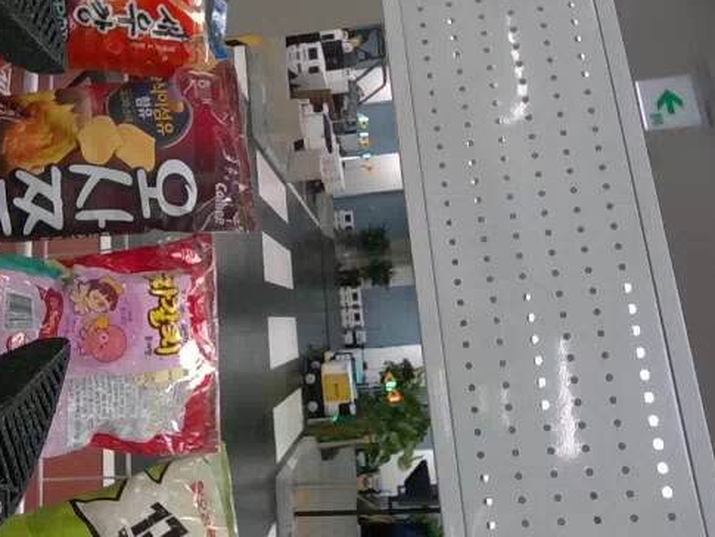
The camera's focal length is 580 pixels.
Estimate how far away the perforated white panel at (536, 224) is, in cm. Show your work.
Real size ≈ 19.8 cm
Opposite edges: (411, 247), (658, 202)
Apparent size = √((658 - 411)² + (247 - 202)²) = 251 px
Depth = focal length · real size / apparent size = 580 · 19.8 / 251 = 45.8 cm
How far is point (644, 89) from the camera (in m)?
2.483
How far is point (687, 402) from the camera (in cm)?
42.5
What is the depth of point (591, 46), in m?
0.494
